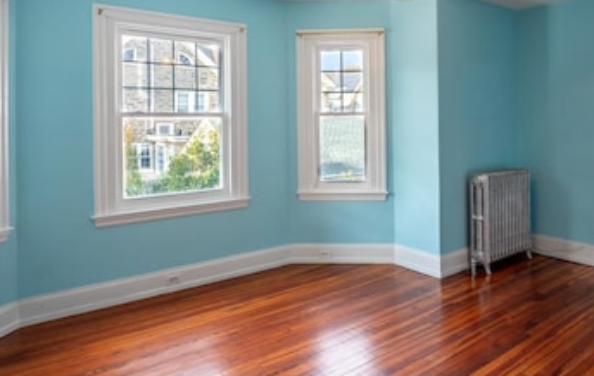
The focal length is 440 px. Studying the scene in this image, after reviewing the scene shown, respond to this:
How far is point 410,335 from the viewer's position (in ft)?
9.74

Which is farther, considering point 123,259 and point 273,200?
point 273,200

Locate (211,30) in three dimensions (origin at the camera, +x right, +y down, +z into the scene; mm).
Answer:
(-735, -1403, 3801)

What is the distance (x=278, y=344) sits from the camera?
2.94 metres

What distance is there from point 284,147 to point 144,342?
2.07 meters

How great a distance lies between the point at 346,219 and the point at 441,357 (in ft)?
6.23

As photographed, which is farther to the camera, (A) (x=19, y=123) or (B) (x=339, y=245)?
(B) (x=339, y=245)

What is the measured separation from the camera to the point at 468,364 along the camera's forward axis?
8.48 feet

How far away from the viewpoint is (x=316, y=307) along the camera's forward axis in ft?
11.3

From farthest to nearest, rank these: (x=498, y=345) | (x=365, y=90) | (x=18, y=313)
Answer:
(x=365, y=90), (x=18, y=313), (x=498, y=345)

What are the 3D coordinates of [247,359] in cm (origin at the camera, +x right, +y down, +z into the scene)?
(-27, 100, 278)

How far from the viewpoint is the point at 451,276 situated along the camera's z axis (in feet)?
13.1

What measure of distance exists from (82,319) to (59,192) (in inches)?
37.0

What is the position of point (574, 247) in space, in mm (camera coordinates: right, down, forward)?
(2780, 583, 4243)

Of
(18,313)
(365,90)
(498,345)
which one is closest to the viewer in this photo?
(498,345)

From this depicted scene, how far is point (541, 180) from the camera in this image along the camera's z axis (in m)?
4.42

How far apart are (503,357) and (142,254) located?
9.02ft

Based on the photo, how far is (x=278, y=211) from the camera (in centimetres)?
440

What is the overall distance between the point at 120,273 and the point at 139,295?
0.24 metres

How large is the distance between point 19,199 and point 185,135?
1.27m

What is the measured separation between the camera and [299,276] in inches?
163

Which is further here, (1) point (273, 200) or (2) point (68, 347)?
(1) point (273, 200)

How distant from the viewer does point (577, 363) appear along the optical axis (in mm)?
2531
